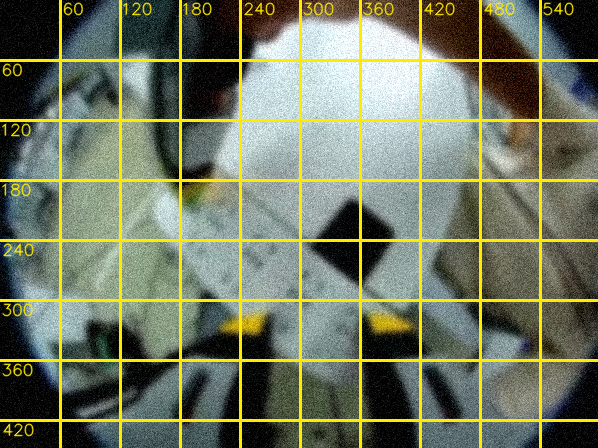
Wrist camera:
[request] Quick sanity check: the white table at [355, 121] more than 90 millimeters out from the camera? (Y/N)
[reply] Y.
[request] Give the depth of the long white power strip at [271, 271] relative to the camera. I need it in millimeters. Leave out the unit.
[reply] 129
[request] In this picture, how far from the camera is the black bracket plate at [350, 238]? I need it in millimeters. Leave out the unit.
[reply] 152
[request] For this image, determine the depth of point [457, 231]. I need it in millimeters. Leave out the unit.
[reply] 261
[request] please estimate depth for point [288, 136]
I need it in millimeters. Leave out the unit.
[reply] 180
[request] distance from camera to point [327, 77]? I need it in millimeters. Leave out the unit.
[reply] 223
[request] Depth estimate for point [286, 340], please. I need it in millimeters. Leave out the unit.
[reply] 117
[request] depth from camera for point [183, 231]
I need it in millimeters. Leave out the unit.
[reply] 134
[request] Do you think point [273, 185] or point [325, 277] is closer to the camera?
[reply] point [325, 277]
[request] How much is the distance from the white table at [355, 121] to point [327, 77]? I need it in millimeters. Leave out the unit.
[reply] 103
